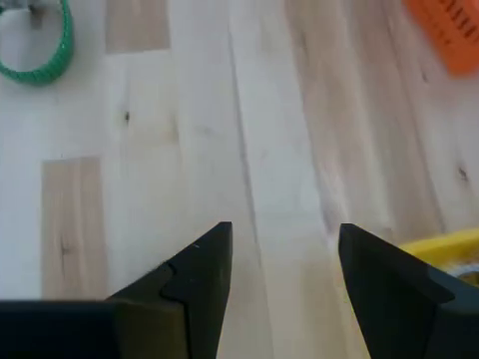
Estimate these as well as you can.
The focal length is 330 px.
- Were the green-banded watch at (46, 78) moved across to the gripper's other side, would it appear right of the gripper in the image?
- yes
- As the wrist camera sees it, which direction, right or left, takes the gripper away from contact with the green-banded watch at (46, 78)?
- right
